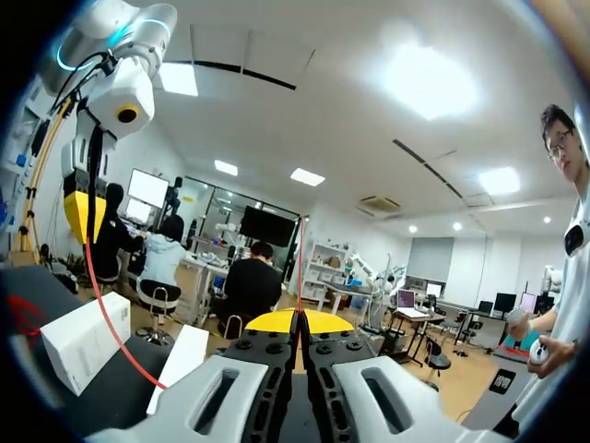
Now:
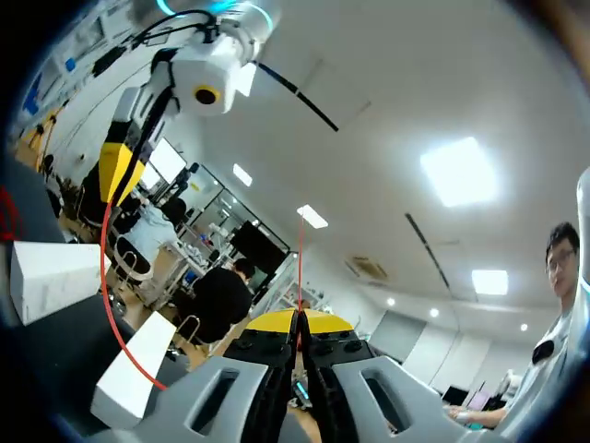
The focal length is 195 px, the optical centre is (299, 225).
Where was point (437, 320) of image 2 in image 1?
[463, 233]
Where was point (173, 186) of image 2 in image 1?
[167, 208]
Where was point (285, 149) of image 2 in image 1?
[254, 125]
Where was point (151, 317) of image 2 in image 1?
[181, 332]
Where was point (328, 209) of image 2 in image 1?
[319, 165]
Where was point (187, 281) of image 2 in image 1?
[217, 286]
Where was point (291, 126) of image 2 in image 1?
[250, 103]
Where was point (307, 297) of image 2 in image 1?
[333, 253]
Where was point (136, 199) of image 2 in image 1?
[138, 237]
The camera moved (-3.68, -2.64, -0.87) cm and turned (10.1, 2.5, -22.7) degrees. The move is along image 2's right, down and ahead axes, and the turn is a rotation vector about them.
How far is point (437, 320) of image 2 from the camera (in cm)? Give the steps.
Match in image 1: (463, 233)
Lens distortion: too large to triangulate
Depth by eye ≈ 353.5 cm
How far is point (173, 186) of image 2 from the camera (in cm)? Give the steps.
Match in image 1: (167, 208)
Lens distortion: too large to triangulate
Depth by eye ≈ 270.2 cm
